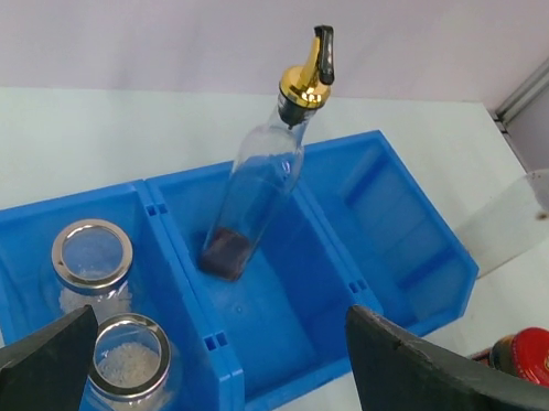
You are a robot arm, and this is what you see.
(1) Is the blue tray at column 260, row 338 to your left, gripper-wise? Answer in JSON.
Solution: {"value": false}
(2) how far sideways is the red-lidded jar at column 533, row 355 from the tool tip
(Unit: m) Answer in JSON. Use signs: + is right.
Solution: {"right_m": 0.284}
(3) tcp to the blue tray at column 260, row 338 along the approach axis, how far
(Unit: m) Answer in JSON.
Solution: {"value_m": 0.161}
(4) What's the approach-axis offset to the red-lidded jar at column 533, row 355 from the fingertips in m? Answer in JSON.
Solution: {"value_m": 0.102}
